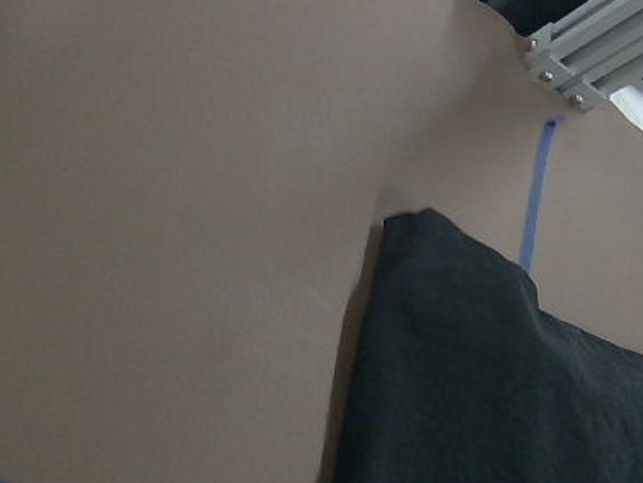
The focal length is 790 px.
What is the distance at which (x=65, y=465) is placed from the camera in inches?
12.90

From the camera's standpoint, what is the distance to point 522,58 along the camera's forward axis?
560 millimetres

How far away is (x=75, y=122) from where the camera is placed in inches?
14.71

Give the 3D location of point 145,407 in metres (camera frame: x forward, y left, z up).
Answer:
(0.351, 0.075, -0.071)

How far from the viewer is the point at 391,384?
1.358 ft

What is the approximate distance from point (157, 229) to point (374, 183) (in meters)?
0.14

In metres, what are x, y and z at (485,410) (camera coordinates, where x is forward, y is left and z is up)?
(0.441, -0.092, -0.095)

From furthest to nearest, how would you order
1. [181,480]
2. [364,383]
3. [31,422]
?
[364,383] > [181,480] > [31,422]

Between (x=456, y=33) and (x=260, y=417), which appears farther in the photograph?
(x=456, y=33)

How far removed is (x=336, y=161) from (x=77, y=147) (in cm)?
14.2

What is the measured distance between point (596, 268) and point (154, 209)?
0.31 meters

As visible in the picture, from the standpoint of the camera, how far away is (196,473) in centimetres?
35.3

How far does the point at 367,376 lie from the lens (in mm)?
409

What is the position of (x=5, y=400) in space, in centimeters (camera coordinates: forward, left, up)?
(32.4, 12.4, -6.2)

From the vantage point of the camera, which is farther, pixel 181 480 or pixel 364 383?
pixel 364 383

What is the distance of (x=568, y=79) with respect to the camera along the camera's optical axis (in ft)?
1.81

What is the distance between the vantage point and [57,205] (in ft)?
1.17

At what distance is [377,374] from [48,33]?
0.23 metres

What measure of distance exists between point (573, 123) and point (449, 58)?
11.9 cm

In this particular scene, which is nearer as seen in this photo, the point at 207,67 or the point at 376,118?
the point at 207,67

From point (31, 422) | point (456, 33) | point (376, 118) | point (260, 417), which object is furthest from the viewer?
point (456, 33)

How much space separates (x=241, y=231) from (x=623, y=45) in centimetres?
29.3

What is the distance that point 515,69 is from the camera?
555 mm
